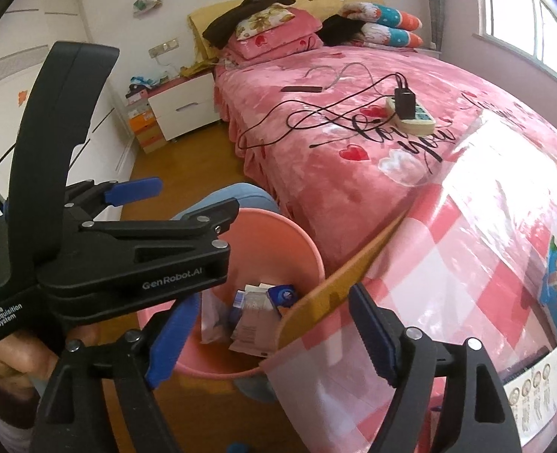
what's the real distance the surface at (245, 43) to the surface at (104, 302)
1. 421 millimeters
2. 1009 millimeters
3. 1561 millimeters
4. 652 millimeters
3.
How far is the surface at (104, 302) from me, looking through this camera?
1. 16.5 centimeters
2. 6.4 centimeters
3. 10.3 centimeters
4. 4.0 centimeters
2.
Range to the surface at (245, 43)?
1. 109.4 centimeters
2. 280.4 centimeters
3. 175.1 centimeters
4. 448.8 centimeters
1.
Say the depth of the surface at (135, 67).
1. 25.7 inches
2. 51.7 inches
2.
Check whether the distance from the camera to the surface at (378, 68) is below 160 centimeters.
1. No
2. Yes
2.
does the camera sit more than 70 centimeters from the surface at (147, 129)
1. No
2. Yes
2.
